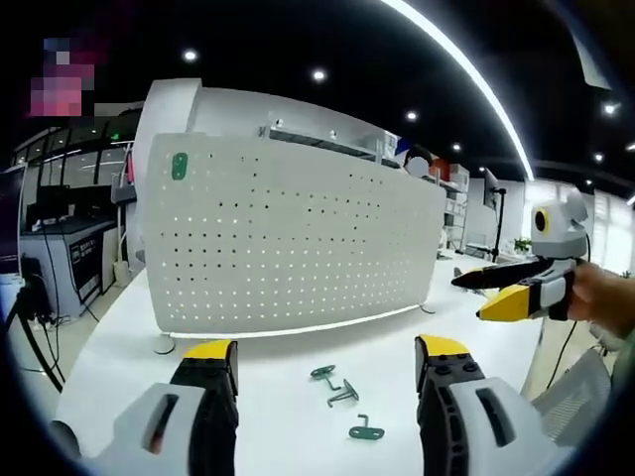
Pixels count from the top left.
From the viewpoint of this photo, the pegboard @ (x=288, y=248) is 0.37 m away.
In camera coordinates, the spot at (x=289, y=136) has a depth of 2.17 m.
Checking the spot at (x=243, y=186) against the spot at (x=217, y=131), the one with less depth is the spot at (x=243, y=186).
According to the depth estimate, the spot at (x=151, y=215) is 0.25 m from the camera.
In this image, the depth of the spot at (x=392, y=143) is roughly 2.79 m.
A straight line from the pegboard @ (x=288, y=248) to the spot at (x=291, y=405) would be 0.26 m long.
